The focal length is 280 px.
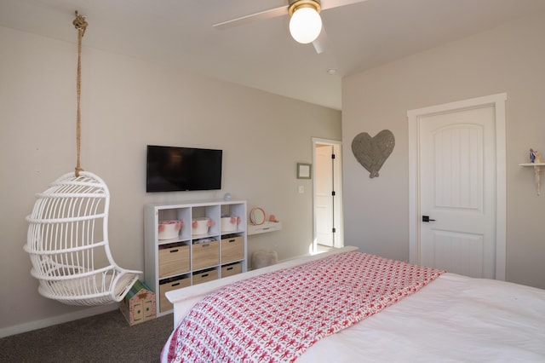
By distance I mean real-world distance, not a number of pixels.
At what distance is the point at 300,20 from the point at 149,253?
2.50 metres

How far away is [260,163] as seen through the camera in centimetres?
404

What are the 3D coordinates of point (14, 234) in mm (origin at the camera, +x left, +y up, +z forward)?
(2158, -446, 2383)

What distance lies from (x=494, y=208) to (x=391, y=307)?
1821mm

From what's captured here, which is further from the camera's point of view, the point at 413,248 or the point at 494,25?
the point at 413,248

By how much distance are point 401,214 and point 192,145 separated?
2.49 meters

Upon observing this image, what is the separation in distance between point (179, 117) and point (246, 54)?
3.43 feet

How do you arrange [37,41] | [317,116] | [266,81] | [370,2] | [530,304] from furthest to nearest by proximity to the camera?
[317,116] → [266,81] → [37,41] → [370,2] → [530,304]

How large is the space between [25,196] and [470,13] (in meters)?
3.92

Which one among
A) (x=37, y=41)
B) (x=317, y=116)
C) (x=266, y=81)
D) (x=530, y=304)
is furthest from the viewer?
(x=317, y=116)

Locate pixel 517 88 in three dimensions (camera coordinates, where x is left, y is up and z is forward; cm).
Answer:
(-200, 76, 232)

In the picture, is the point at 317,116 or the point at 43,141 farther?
the point at 317,116

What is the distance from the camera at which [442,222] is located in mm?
2824

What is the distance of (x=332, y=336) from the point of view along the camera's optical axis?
107 cm

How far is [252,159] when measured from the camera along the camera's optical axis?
3.96 meters

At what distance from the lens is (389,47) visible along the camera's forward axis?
2.76m

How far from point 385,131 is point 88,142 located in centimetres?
305

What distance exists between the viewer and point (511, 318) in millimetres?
1217

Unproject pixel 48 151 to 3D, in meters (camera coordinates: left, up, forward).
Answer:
(1.99, 0.27, 2.52)

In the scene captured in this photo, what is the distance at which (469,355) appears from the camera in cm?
96

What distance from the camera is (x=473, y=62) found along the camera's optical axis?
2.55 metres

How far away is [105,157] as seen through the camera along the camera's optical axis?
2.79 metres
